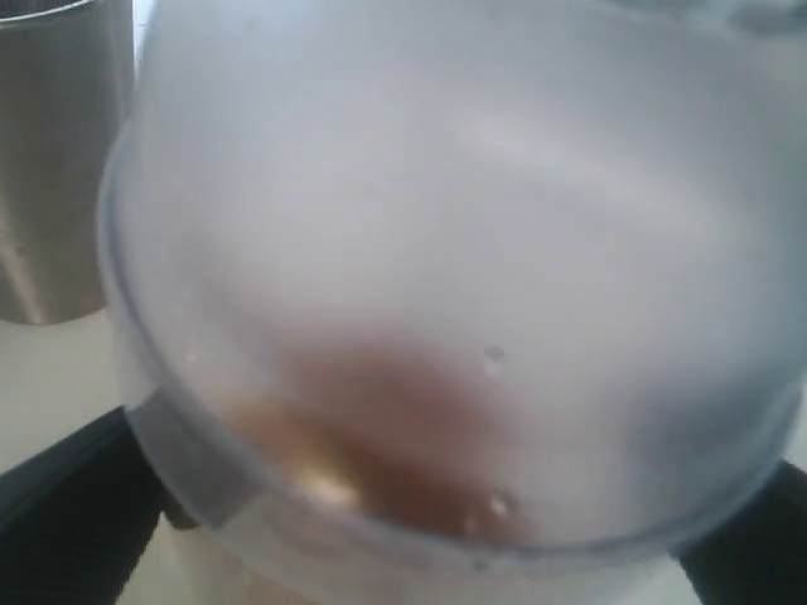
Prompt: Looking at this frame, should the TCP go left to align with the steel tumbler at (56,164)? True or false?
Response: true

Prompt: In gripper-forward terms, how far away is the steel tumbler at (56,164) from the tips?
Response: The approach depth from the fingertips to the steel tumbler at (56,164) is about 7.0 cm.

